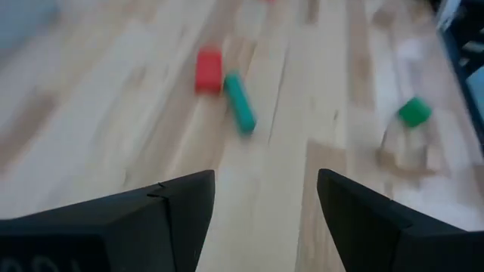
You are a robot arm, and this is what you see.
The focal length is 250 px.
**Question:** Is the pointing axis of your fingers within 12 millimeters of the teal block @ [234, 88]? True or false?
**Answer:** false

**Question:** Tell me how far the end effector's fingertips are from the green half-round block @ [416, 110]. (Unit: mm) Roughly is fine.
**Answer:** 288 millimeters

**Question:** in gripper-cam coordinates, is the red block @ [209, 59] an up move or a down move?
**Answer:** up

